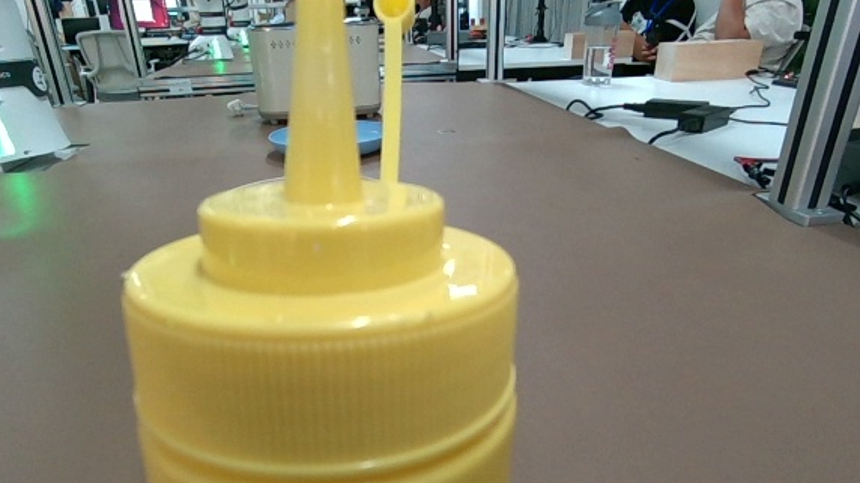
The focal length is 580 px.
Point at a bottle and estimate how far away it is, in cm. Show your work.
Pixel: (319, 434)
Endpoints: (127, 322), (516, 322)
Size in pixels = 516 - 127 = 389 px
Real size ~ 5.4 cm
Distance from the camera = focal length * real size / size in pixels = 580 * 5.4 / 389 = 8.1 cm
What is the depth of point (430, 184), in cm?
73.3
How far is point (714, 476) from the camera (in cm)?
27.3
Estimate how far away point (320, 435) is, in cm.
7.4
